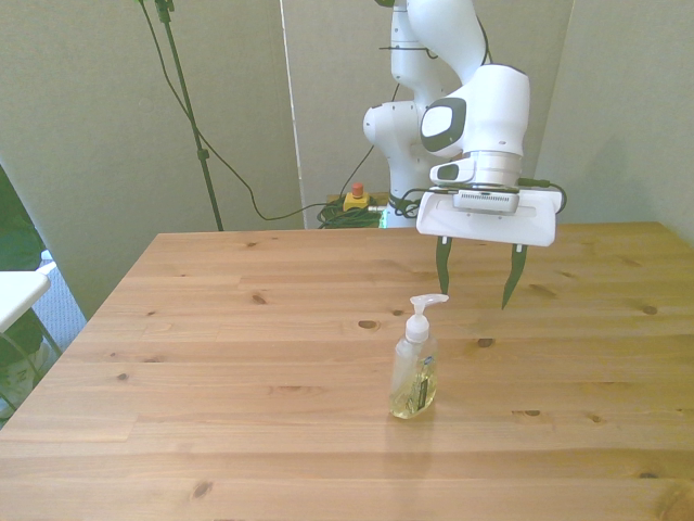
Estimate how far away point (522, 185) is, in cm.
61.7
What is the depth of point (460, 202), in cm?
63.7
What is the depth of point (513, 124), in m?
0.590
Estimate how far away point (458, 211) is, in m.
0.636
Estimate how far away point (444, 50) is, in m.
0.755
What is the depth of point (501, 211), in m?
0.618
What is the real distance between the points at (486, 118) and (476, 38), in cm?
22.6
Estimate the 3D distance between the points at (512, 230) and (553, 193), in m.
0.076
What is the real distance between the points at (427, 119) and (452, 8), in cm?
19.4
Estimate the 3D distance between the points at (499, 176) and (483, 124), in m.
0.077
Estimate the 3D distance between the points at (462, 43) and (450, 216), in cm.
32.3
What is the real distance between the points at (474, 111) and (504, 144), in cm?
6.7
